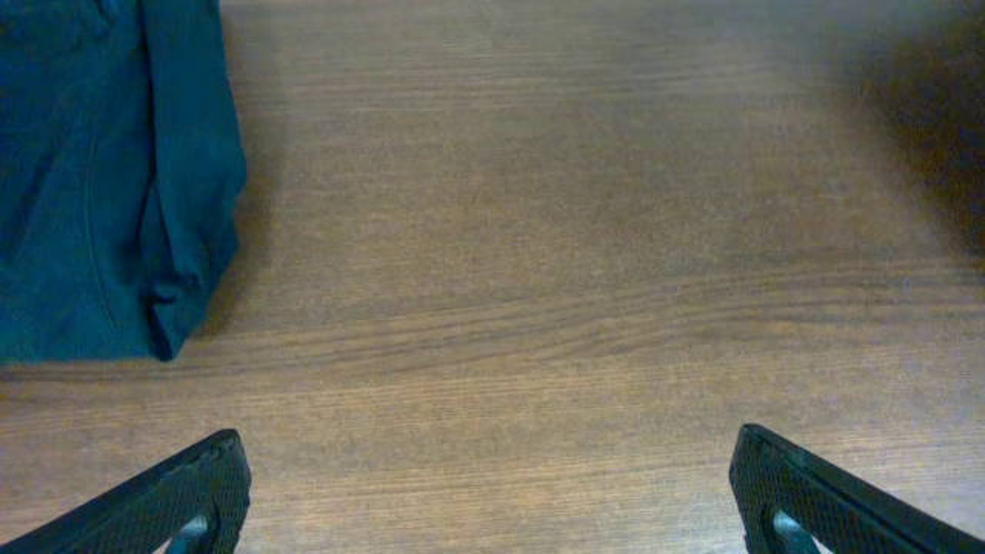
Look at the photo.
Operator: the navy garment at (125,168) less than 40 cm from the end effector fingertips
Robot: Yep.
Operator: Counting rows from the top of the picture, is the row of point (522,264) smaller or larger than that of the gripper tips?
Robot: Smaller.
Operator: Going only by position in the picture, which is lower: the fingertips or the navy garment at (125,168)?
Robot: The fingertips.
